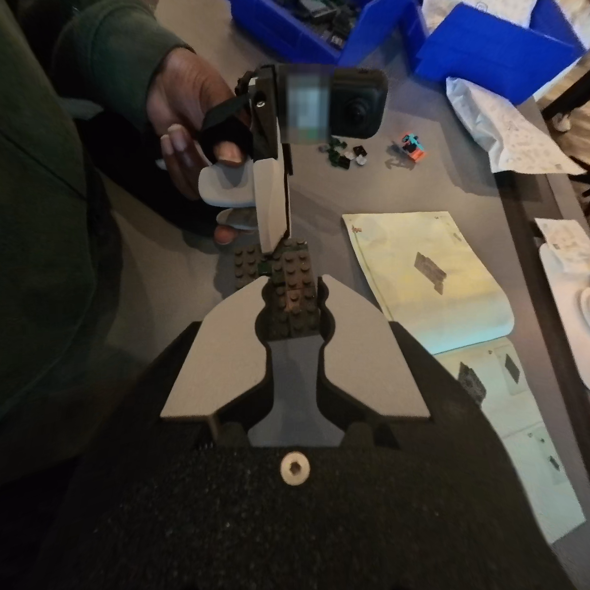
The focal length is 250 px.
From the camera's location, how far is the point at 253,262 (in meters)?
0.155

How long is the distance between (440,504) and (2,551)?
247mm

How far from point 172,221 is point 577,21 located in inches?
72.14

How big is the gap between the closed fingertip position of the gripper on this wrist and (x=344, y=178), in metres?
0.254

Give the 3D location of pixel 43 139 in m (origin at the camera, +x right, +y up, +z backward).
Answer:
(-0.149, 0.093, -0.147)

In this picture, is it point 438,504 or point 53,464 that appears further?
point 53,464

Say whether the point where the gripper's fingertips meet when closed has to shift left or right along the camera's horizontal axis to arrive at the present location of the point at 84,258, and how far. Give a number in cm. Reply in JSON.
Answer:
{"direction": "left", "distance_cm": 15.0}

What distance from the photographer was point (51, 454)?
17.7cm

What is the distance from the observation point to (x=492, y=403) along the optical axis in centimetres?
27.8

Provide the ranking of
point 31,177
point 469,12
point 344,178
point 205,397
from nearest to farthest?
point 205,397
point 31,177
point 344,178
point 469,12

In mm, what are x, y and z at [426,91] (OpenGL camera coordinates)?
(242, 376, -458)

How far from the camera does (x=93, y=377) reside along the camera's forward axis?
0.198 metres

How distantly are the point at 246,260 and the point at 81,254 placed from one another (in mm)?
122

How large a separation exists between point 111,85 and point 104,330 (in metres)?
0.194

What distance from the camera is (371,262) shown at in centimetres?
29.6

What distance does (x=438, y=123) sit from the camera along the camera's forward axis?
17.16 inches

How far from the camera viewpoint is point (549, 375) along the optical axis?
317mm

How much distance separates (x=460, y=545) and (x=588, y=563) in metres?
0.413

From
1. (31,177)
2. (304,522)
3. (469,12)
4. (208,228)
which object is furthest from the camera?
(469,12)

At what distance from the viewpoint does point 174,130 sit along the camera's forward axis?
0.557 feet

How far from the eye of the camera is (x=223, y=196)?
0.528 feet

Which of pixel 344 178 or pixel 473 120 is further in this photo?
pixel 473 120

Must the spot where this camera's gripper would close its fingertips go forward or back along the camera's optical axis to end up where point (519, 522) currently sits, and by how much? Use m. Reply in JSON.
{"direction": "back", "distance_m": 0.098}

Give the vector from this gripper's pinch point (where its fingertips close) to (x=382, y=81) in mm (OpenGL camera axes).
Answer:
(66, 154, -44)

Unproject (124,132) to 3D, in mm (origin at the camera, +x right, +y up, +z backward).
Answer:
(-175, 167, -255)

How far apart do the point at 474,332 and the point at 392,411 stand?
0.290 m

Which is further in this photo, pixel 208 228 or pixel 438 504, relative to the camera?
pixel 208 228
